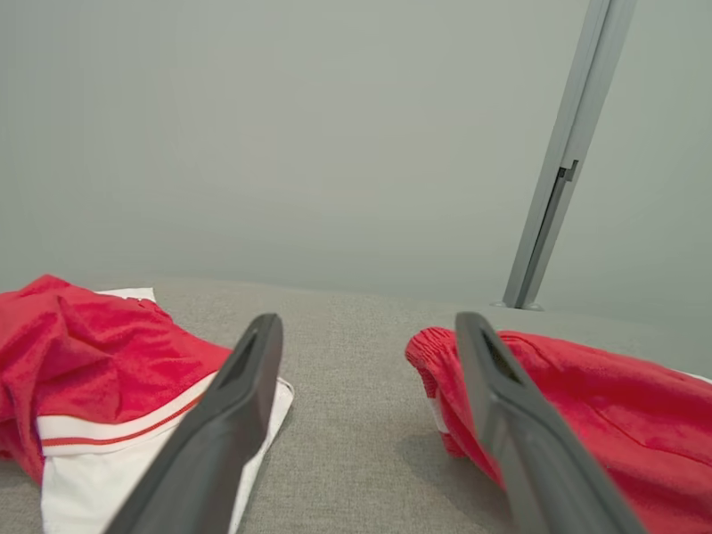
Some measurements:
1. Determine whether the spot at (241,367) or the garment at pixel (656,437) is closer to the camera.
the spot at (241,367)
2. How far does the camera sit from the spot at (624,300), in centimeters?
about 79 centimeters
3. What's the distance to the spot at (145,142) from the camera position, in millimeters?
about 664 millimeters
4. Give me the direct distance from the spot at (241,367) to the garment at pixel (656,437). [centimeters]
about 22 centimeters
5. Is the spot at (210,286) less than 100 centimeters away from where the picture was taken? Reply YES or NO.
YES
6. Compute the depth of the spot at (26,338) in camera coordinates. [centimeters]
about 21 centimeters
